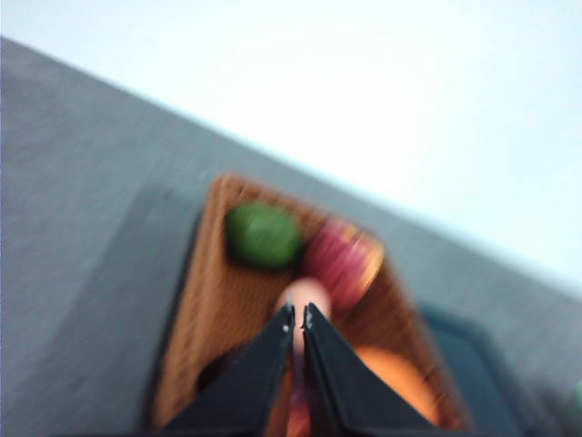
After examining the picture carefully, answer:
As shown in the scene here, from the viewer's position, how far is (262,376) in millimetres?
85

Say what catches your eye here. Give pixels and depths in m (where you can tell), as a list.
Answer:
- green fruit (263, 234): 0.367 m
- basket (226, 299): 0.340 m
- pinkish egg (306, 296)

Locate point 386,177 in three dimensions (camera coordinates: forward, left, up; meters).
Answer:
(0.807, -0.163, 0.080)

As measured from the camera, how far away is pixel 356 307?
0.402 m

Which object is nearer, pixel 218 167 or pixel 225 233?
pixel 225 233

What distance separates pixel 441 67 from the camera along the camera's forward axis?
0.710 meters

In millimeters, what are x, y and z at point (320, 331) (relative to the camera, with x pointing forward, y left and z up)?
(106, -5, -29)

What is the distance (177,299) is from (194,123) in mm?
445

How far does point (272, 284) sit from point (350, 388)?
31.3 cm

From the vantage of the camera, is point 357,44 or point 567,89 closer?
point 357,44

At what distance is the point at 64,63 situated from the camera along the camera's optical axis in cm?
64.8

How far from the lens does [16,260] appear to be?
28.8 centimetres

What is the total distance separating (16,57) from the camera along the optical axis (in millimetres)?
580

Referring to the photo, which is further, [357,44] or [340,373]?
[357,44]

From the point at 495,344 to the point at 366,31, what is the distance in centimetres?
50.5

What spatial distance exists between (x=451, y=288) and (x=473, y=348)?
0.145m

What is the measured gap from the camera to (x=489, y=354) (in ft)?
1.644

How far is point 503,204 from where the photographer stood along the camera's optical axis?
0.864 m
